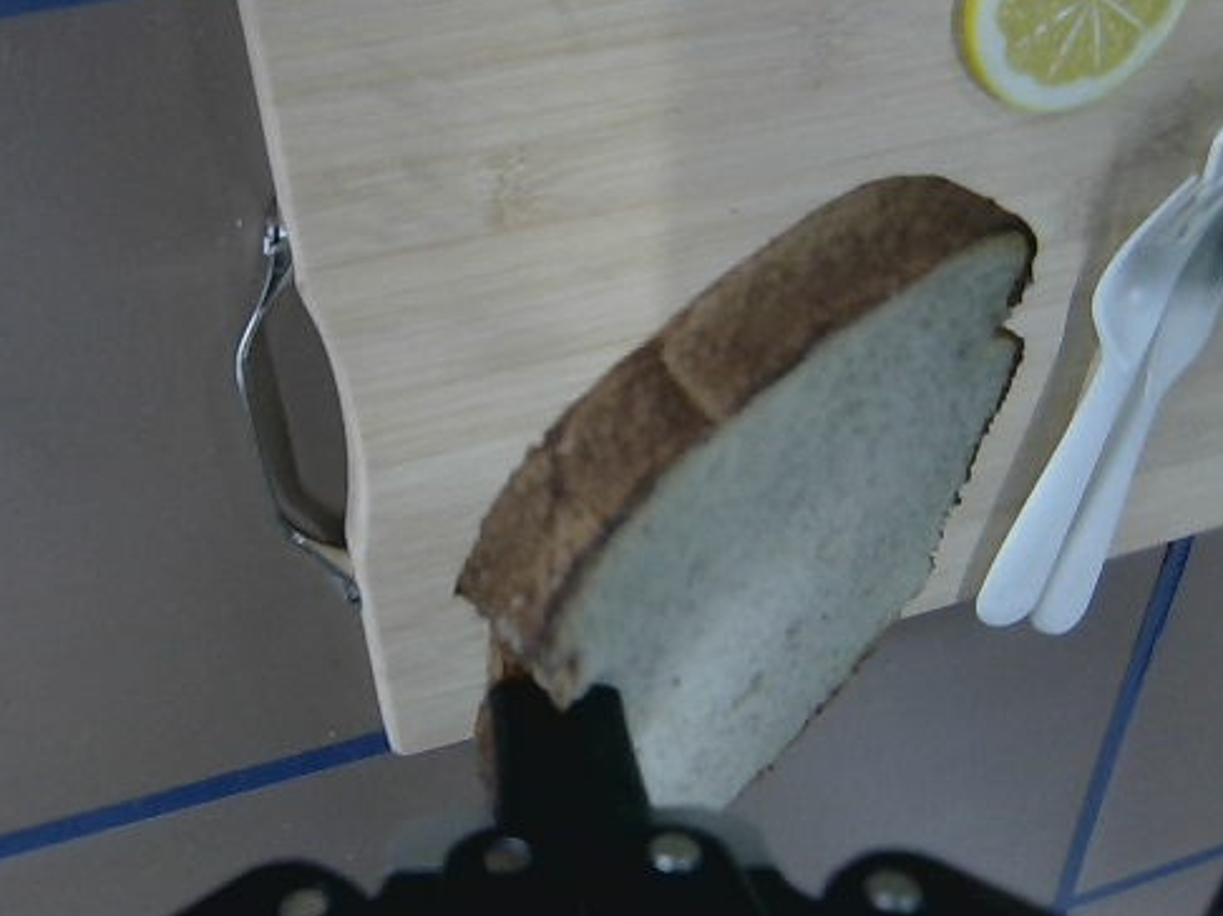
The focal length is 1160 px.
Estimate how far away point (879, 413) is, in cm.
16.8
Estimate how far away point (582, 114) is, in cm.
25.1
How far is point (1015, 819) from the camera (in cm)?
48.4
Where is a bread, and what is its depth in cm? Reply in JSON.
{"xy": [723, 524], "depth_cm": 15.5}
